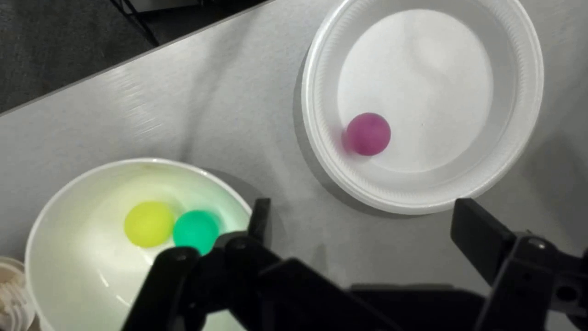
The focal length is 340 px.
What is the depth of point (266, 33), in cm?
30.3
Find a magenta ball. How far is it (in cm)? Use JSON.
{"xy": [368, 128], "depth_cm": 28.7}
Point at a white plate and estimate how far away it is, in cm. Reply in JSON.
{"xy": [427, 62], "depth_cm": 31.4}
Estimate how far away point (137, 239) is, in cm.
28.5
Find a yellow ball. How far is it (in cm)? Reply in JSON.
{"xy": [149, 219], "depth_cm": 28.8}
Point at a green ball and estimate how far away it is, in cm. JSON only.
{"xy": [196, 231], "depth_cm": 28.6}
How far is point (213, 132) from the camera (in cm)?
31.3
